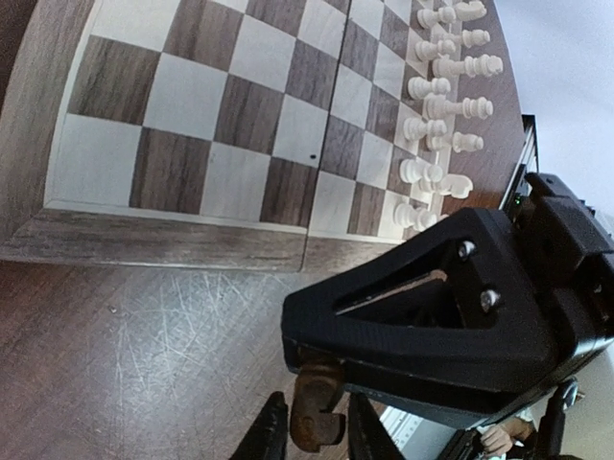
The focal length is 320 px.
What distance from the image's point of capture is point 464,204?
346mm

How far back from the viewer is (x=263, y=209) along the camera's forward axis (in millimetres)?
146

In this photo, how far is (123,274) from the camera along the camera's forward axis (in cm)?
13.1

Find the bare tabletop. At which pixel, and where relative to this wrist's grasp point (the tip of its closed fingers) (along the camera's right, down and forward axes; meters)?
[115, 364], offset (-0.102, 0.010, 0.040)

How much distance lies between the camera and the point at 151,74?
0.329ft

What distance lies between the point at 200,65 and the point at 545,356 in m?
0.156

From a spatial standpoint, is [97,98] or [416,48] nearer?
[97,98]

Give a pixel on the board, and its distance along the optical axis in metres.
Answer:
[192, 144], 0.118 metres

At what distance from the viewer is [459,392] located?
98 millimetres

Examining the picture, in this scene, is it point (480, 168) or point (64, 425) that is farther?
point (480, 168)

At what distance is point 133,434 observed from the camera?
0.468 feet

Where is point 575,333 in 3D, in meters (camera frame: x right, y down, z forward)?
(0.068, 0.025, 0.063)

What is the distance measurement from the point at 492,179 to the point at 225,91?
401 mm

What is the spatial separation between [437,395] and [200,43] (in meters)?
0.161

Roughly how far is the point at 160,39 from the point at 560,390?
0.228m

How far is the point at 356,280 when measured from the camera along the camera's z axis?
107 mm

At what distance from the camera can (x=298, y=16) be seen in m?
0.134

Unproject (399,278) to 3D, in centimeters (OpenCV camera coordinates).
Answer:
(2.9, 1.4, 10.9)
